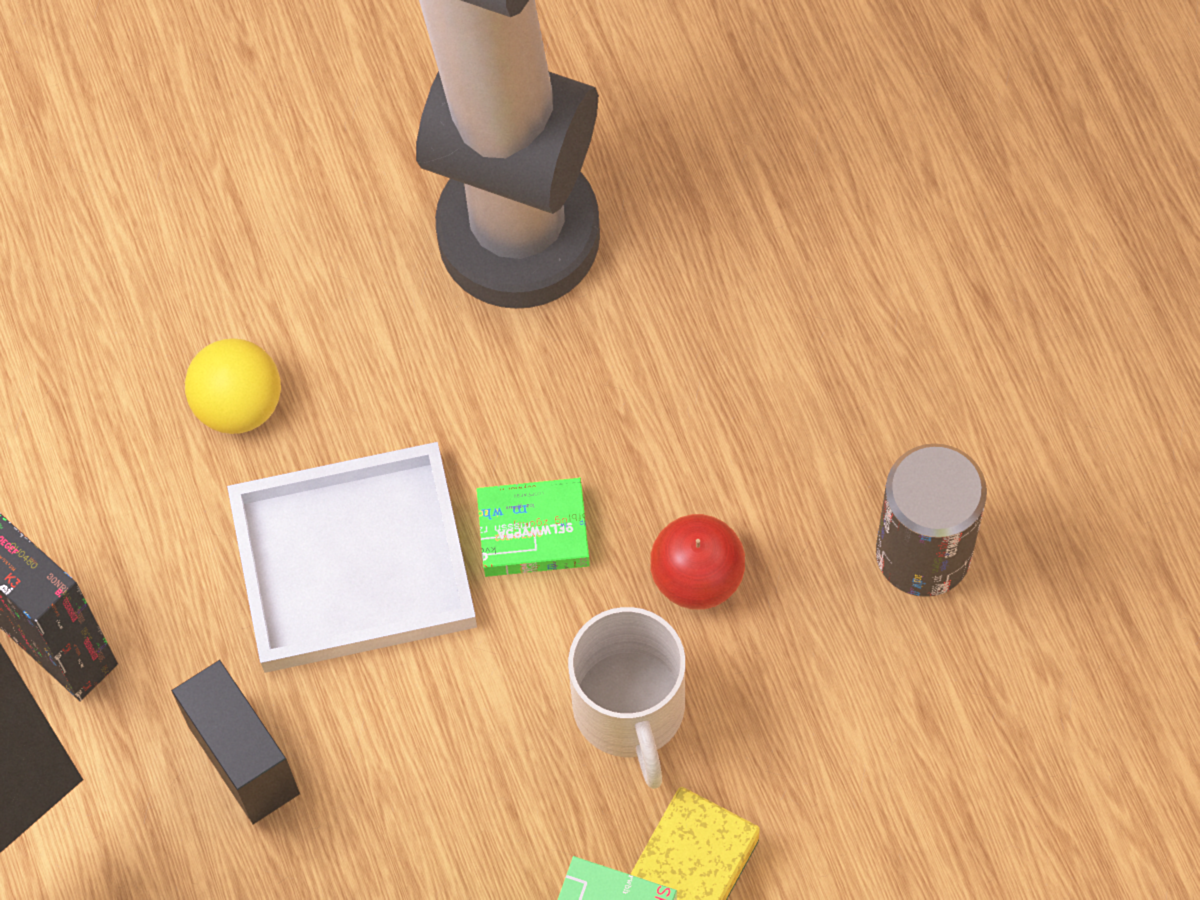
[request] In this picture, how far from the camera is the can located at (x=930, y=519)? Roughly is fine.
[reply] 2.0m
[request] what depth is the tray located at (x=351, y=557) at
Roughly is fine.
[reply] 2.2m
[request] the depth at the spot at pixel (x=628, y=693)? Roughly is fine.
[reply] 2.1m
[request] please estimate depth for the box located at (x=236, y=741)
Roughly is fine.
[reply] 2.0m
